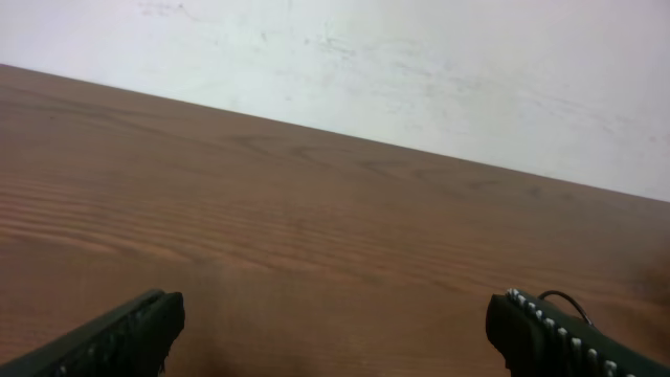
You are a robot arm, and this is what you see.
What's the range from the camera to the point at 497,111 in metres? Leave out the unit. Answer: 0.613
I'd like to know the distance between the point at 555,269 and the point at 174,362. Use metres. Leave out the unit. Answer: 0.445
Which is the more distant of the point at 153,202 and the point at 555,269? Answer: point at 555,269
Estimate the camera's range to the point at 633,78. Use metres. Leave out the unit. Answer: 0.607
hey which is further back, the point at 652,195 or the point at 645,290 Answer: point at 652,195
